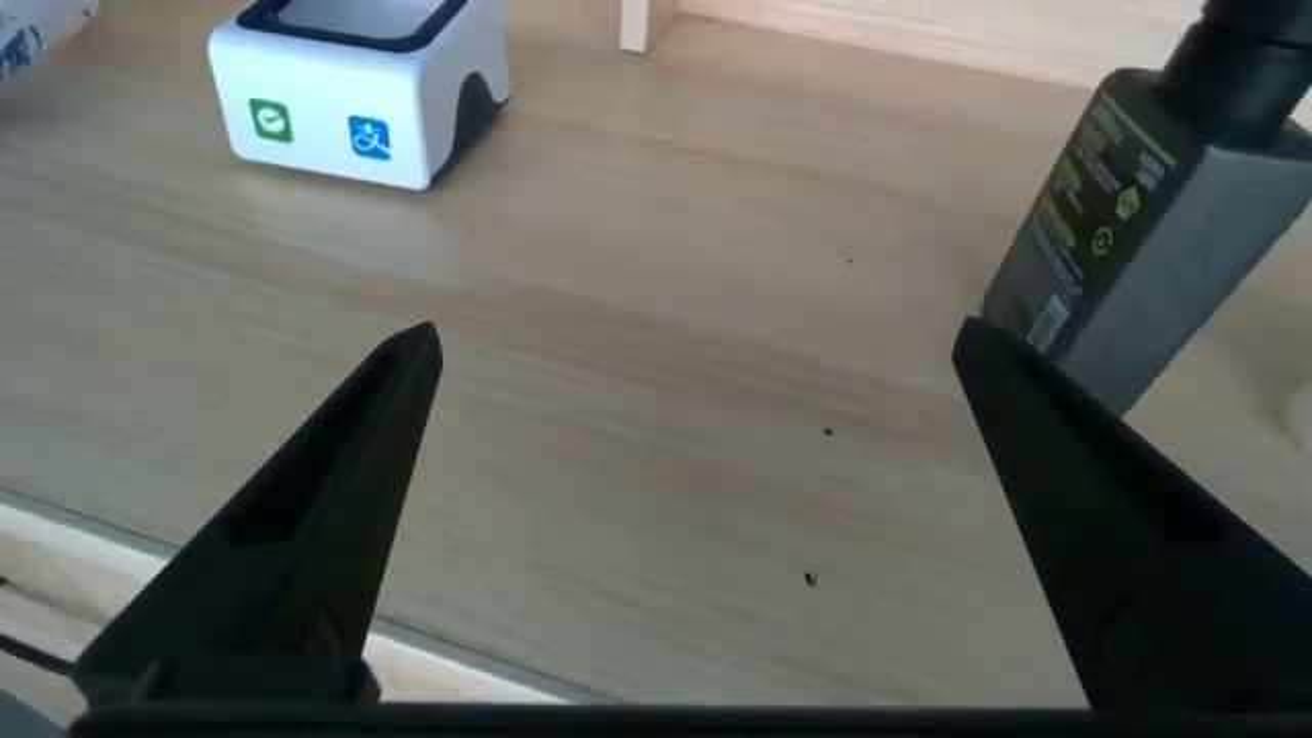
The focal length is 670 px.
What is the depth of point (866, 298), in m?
0.277
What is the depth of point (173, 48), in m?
0.384
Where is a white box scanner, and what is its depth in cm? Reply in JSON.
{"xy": [361, 83], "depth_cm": 27.6}
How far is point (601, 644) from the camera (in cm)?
16.6
